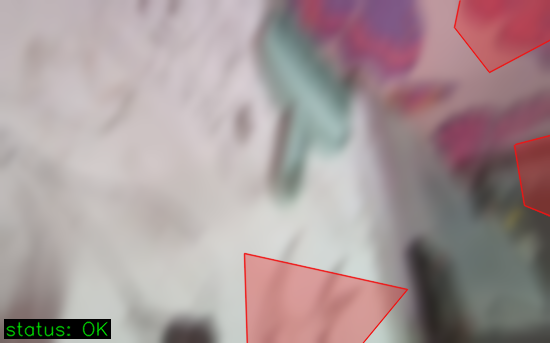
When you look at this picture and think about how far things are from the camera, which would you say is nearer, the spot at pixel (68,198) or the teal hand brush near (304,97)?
spot at pixel (68,198)

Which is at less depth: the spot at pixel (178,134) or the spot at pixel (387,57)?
spot at pixel (178,134)

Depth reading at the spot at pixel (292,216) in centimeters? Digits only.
24.4

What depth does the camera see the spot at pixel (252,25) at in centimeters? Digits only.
29.8

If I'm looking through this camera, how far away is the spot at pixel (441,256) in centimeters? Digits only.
39.1

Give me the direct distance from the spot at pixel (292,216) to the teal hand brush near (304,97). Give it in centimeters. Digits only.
11.0

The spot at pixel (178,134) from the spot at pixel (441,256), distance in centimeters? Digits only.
30.1

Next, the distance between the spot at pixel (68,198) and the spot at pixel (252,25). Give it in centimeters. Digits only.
22.2

